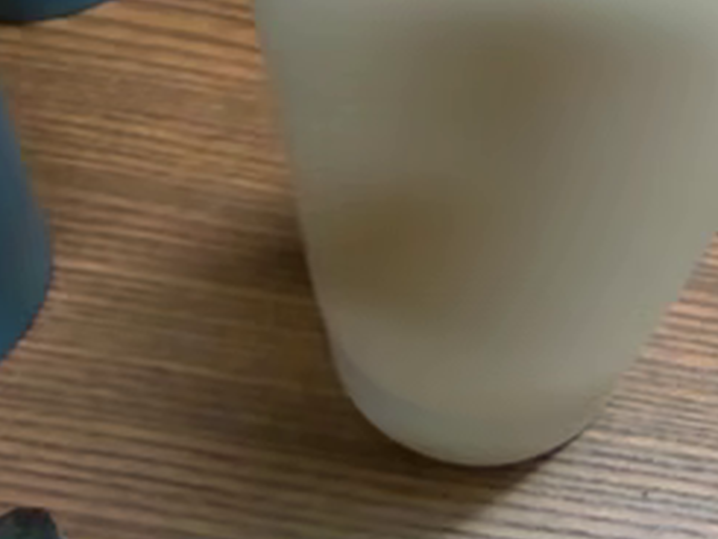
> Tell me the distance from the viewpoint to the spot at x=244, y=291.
Approximately 234 mm.
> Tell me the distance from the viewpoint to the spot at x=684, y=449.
Approximately 208 mm.
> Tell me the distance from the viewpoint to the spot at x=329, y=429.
Approximately 215 mm.
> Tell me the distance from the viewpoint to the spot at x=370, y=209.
Approximately 130 mm.
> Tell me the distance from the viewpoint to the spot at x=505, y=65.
Approximately 94 mm.
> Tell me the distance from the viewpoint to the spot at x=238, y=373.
Approximately 222 mm.
